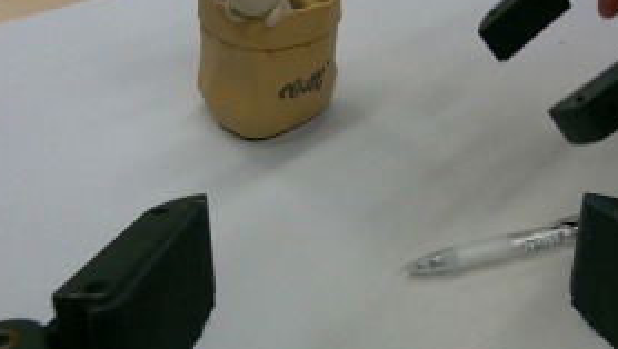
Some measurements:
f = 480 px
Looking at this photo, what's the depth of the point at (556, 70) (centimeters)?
Depth: 36.9 cm.
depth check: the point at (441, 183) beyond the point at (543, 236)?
yes
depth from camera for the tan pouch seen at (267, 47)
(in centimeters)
25.1 cm from the camera.
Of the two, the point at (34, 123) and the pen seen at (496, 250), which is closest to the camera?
It's the pen seen at (496, 250).
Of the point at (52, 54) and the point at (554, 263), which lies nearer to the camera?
The closer one is the point at (554, 263).
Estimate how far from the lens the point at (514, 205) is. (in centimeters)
That's 26.3 cm.
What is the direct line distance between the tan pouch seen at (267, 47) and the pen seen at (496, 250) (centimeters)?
Best guess: 15.4 cm.
